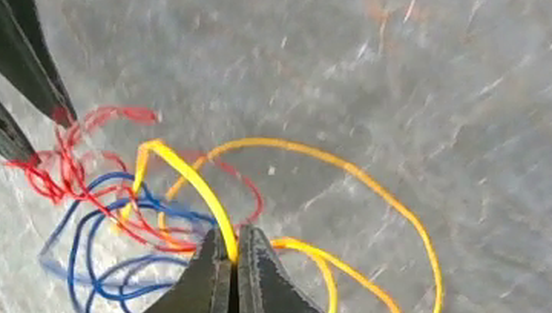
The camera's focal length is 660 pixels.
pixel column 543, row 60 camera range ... 28.8 cm
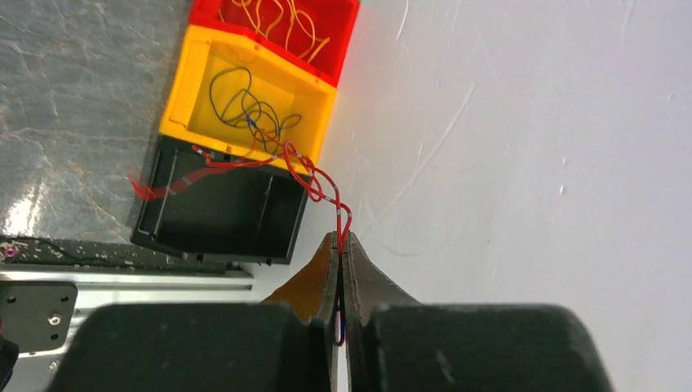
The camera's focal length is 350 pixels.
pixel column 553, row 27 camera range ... 28.1 cm
